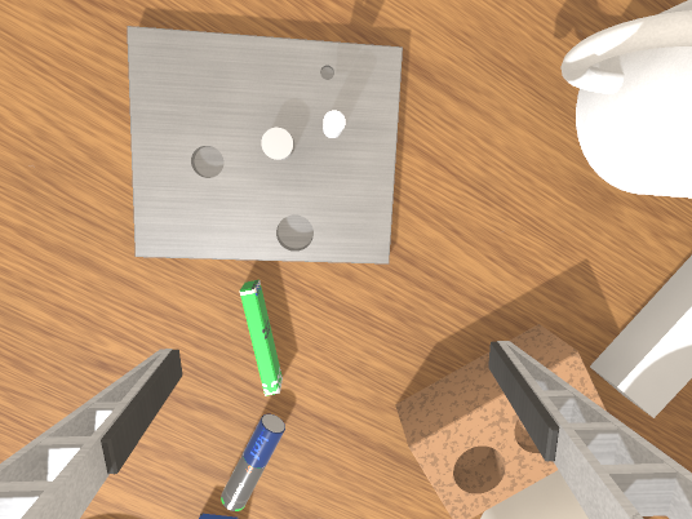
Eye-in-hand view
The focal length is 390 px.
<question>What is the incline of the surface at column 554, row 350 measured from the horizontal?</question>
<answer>approx. 90°</answer>
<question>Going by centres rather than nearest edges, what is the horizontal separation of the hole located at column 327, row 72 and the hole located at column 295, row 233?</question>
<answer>approx. 8 centimeters</answer>
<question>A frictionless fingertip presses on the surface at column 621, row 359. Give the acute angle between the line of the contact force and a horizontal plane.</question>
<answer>approx. 0°</answer>
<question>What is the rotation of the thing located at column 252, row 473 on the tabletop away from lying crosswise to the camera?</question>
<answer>approx. 63°</answer>
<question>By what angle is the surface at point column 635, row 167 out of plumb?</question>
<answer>approx. 0°</answer>
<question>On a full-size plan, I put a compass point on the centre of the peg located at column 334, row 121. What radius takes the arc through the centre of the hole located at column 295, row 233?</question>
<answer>approx. 5 centimeters</answer>
